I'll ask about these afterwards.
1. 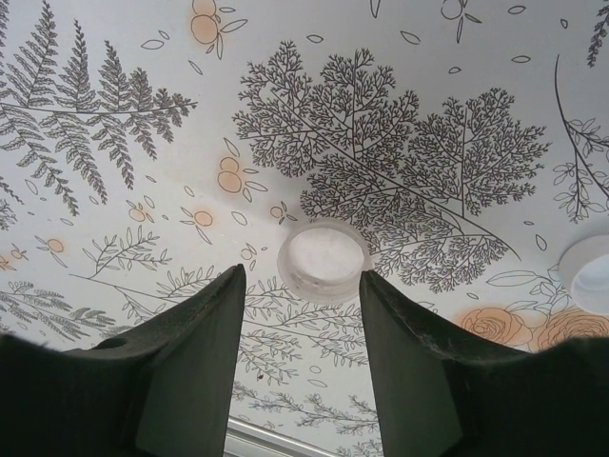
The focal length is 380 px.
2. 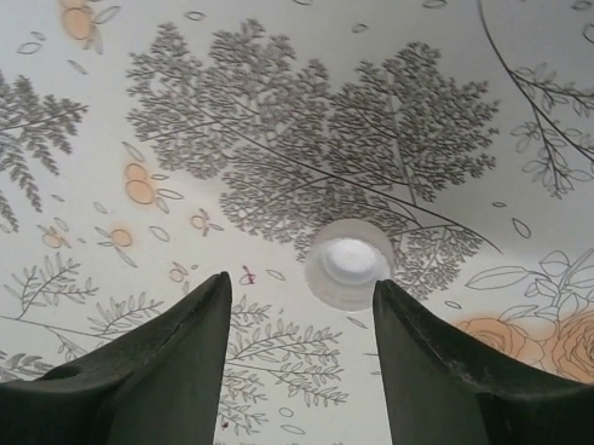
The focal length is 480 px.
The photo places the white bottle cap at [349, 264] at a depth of 17.5 cm.
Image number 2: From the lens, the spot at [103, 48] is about 15.8 cm away.
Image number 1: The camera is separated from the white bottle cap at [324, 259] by 17.7 cm.
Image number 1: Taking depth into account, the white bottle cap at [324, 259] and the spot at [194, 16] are 11.2 cm apart.
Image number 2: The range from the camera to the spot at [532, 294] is 16.3 cm.
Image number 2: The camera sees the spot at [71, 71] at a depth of 16.4 cm.
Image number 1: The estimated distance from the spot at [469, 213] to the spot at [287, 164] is 7.8 cm.
